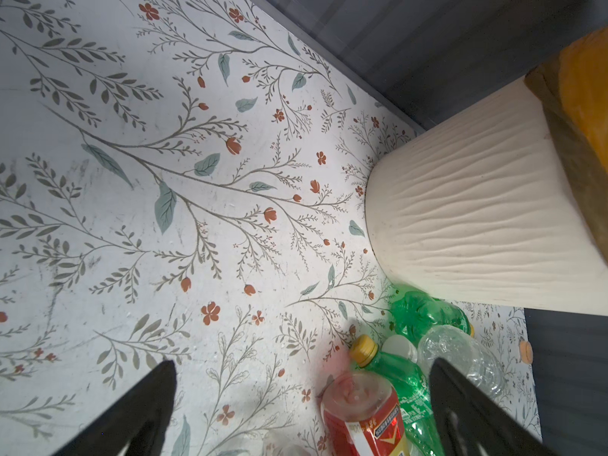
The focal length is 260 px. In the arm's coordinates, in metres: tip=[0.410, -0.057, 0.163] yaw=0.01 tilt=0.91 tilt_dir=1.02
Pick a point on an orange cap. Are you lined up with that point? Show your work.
Orange cap: at (363, 350)
Going straight down, the gripper lands at: (197, 337)
Gap right in the picture ≈ 0.173 m
Gap up in the picture ≈ -0.024 m
Picture right, in the arm's axes = (cos(yaw), sin(yaw)) = (cos(0.01), sin(0.01)) = (1.000, 0.010)
Picture up, in the arm's axes = (-sin(yaw), cos(yaw)) = (-0.010, 1.000)
Move = gap right * picture right + gap up * picture up = 0.173 * (1.000, 0.010) + (-0.024) * (-0.010, 1.000) = (0.173, -0.022) m
Target = tip + move = (0.410, -0.057) + (0.173, -0.022) = (0.583, -0.079) m
Length of the move = sqrt(0.173^2 + (-0.022)^2) = 0.174 m
Lined up (within 0.02 m)? 0.174 >= 0.02, so no
